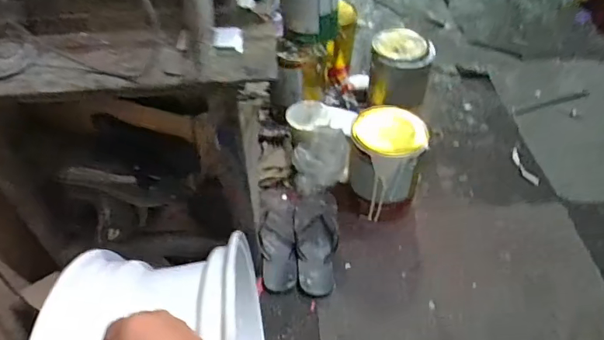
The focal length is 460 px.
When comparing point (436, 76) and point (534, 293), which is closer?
point (534, 293)

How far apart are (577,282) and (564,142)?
1.930 feet

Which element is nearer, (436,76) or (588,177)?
(588,177)

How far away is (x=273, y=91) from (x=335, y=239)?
488 millimetres

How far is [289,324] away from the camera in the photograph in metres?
0.912

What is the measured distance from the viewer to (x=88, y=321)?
0.483 meters

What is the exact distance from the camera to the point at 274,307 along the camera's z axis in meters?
0.939

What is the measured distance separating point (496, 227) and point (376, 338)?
0.372 meters

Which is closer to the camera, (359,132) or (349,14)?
(359,132)

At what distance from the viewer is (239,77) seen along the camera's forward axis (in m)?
0.547

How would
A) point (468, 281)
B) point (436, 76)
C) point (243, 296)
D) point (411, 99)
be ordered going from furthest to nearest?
point (436, 76), point (411, 99), point (468, 281), point (243, 296)

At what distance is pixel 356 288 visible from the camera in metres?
0.965

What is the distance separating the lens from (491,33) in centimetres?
178.9

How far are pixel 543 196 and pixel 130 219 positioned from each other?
3.120 ft

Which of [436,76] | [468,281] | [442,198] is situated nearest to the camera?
[468,281]

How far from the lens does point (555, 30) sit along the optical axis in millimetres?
1643

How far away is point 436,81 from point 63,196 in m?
1.115

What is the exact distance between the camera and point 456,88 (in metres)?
1.423

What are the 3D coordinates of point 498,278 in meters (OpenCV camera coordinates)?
(0.411, 0.226, 0.963)

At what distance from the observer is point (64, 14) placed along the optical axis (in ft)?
1.963

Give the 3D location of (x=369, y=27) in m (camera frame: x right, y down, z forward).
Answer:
(0.254, -0.533, 1.726)

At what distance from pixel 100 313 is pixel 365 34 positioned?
144.9 cm

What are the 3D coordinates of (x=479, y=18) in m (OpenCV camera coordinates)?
(0.693, -0.593, 1.802)
